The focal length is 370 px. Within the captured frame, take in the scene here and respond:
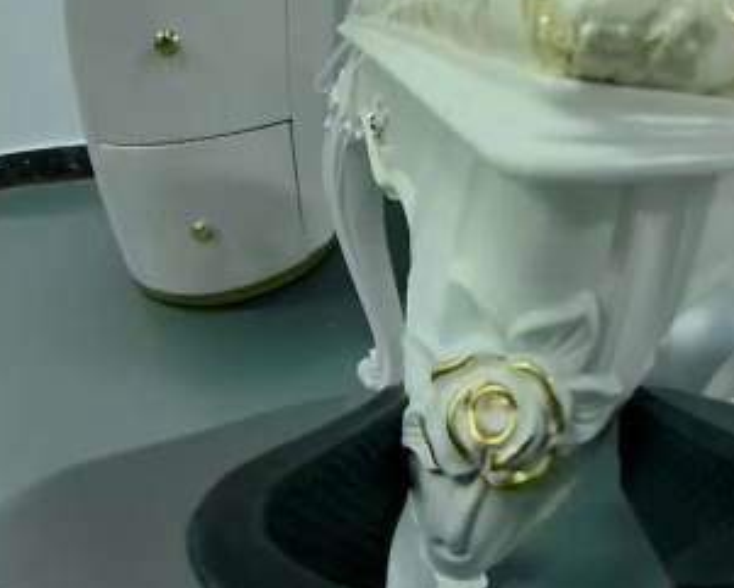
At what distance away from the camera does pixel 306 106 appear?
0.489 metres

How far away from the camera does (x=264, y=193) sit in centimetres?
51.0

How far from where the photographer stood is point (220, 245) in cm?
52.1

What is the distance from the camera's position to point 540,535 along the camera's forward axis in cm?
33.6

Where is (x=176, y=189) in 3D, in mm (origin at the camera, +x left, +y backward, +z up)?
(246, -472, 120)

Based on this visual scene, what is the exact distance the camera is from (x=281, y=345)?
1.506 ft

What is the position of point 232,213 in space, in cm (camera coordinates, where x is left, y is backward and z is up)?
(18.0, -50.7, 9.9)

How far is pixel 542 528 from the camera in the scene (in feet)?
1.112

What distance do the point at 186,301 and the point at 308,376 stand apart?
0.743 feet

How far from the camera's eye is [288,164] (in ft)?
1.663

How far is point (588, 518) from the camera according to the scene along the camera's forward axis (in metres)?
0.334

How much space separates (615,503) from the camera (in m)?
0.334

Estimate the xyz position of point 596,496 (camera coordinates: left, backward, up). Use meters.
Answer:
(-0.230, -0.347, -0.243)
